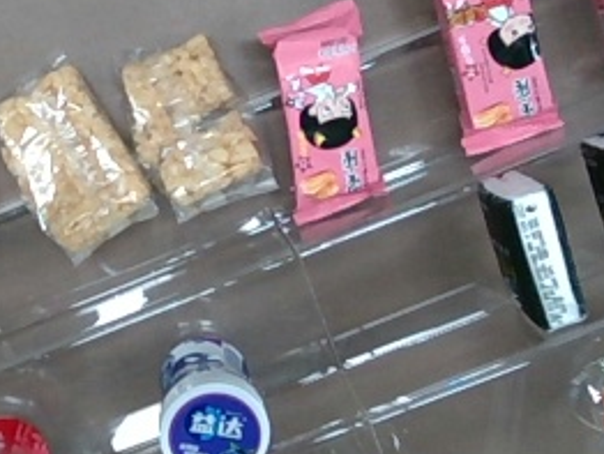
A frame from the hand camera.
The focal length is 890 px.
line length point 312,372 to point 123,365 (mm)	129
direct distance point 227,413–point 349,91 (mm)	202
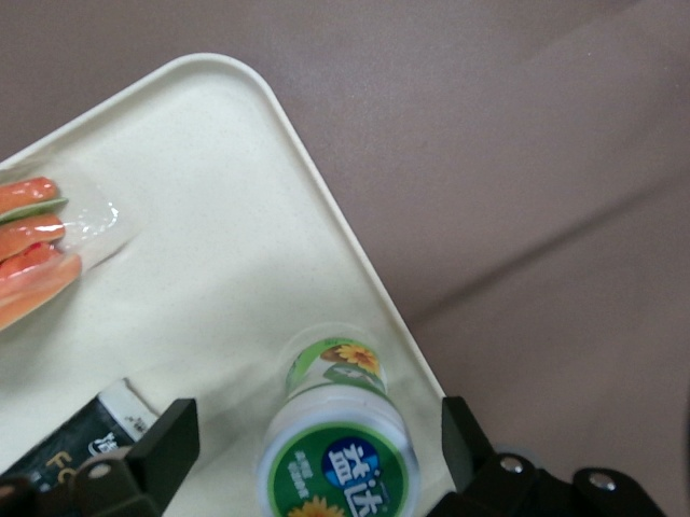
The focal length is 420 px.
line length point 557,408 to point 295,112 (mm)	207
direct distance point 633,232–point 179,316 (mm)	236
